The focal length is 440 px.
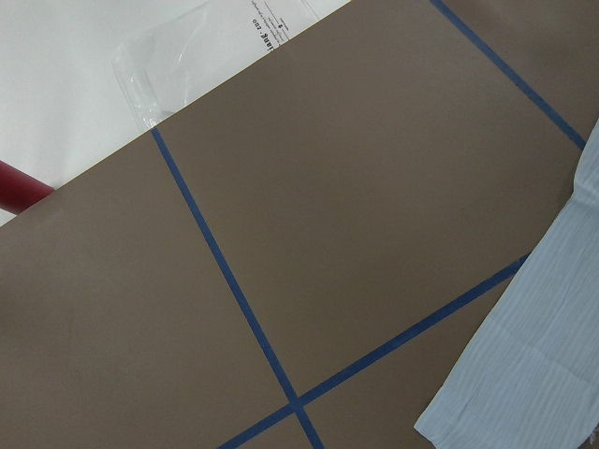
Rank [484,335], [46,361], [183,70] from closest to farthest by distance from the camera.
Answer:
[484,335] < [46,361] < [183,70]

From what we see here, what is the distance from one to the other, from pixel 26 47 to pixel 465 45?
2.661 feet

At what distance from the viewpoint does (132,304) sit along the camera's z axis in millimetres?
516

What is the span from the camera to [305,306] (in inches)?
18.58

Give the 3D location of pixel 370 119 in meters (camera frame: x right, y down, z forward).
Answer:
(0.085, -0.130, 0.526)

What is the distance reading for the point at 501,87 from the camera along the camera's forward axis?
19.77 inches

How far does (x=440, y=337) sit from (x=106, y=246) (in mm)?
410

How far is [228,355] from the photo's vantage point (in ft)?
1.550

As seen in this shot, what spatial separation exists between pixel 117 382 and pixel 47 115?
20.99 inches

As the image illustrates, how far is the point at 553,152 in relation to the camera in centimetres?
46.6

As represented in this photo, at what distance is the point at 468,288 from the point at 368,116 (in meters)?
0.232

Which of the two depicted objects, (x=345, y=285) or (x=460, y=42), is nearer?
(x=345, y=285)

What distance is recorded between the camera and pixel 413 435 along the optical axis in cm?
41.2

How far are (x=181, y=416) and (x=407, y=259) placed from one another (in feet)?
0.963

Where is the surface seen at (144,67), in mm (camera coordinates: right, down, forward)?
(-271, -278, 760)

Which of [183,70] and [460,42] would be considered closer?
[460,42]

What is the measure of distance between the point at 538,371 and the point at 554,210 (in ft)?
0.536

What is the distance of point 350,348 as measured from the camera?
448 millimetres

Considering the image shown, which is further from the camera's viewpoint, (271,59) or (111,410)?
(271,59)

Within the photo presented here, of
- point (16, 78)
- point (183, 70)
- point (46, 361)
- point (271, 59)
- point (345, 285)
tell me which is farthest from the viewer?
point (16, 78)

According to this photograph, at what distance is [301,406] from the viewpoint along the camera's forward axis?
44.1cm

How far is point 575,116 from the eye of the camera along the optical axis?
47.3cm

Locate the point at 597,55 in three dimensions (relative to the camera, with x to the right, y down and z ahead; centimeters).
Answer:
(33.7, -19.4, 48.9)
